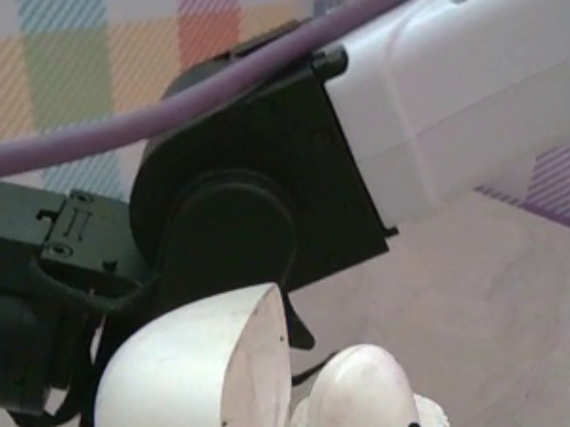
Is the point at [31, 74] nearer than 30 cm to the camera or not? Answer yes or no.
No
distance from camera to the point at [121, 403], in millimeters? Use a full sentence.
The point at [121, 403] is at a depth of 68 mm.
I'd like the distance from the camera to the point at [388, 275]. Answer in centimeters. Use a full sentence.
The point at [388, 275] has a depth from the camera of 67.2 cm.
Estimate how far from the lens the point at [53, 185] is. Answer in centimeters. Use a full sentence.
Relative to the camera, the point at [53, 185] sits at a depth of 75.7 cm.
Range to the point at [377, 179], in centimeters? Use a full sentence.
Looking through the camera, the point at [377, 179] is about 20.3 cm away.
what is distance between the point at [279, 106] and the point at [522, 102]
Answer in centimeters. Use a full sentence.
Taking depth into account, the point at [279, 106] and the point at [522, 102] are 6.6 cm apart.
